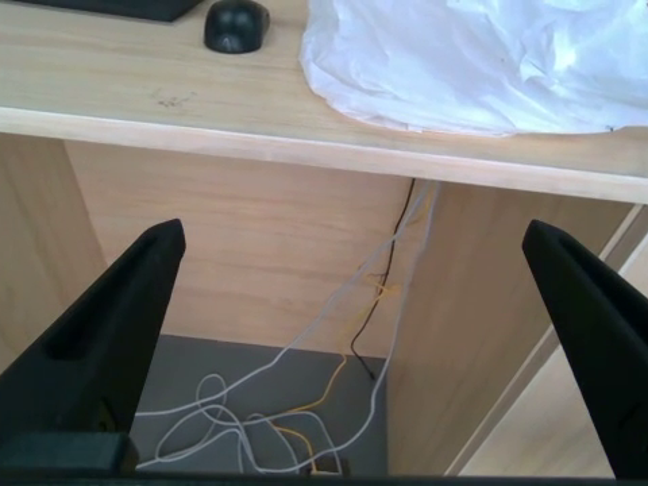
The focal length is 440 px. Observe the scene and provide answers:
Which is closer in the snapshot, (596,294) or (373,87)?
(596,294)

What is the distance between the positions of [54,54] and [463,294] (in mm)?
558

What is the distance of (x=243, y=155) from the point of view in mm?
274

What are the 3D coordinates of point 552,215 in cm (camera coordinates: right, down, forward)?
(21.9, -2.7, 42.9)

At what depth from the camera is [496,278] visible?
1.787 ft

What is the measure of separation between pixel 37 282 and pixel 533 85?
88.0 centimetres

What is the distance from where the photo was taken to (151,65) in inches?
13.56

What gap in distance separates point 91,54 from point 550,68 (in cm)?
32.6

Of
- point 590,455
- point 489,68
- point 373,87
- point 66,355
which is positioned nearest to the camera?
point 66,355

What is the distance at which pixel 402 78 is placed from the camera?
11.68 inches

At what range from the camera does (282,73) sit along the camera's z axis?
1.153 feet

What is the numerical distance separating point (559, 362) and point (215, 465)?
0.88 meters

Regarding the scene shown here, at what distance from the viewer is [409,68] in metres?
0.29

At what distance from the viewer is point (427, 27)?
27.7 centimetres

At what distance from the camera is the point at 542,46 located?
8.81 inches

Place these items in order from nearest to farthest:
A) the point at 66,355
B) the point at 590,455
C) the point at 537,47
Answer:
1. the point at 66,355
2. the point at 537,47
3. the point at 590,455

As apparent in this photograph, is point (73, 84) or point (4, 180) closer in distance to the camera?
point (73, 84)

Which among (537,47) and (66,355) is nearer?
(66,355)

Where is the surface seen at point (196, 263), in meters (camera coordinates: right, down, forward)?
(-0.293, 0.048, 1.039)

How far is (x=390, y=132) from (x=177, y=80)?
0.16m

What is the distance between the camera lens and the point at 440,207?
2.622 ft

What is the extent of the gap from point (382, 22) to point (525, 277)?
308 millimetres

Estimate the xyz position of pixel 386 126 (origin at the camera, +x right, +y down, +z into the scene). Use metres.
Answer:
(0.042, -0.078, 0.299)
